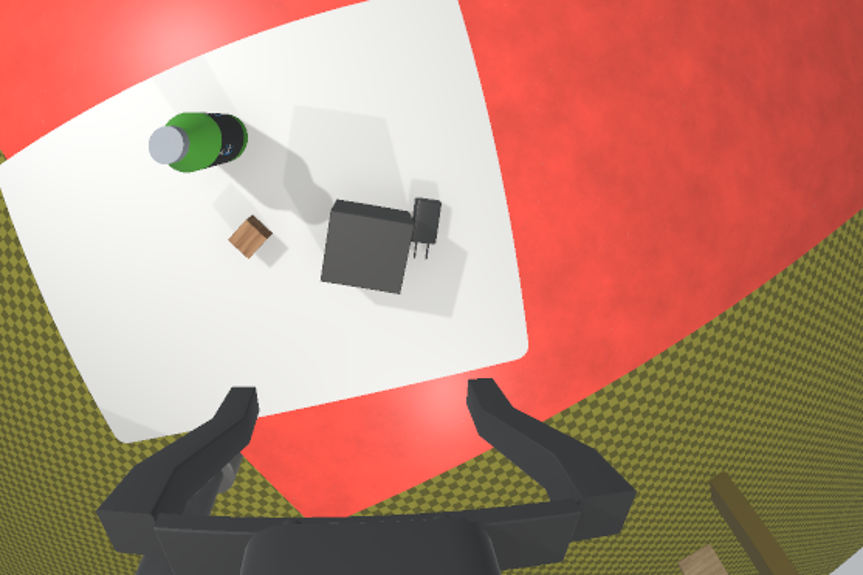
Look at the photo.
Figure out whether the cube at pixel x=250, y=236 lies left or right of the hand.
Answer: Hmm, left.
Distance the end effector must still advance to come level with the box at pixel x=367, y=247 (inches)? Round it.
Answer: I'd say 11 in.
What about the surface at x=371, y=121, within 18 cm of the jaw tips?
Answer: no
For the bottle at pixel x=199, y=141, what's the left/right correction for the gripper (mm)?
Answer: About 126 mm to the left, I think.
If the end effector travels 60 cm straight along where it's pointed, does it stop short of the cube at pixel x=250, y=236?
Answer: no
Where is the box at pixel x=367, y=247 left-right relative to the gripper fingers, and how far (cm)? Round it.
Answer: For the box at pixel x=367, y=247: 1 cm to the right.
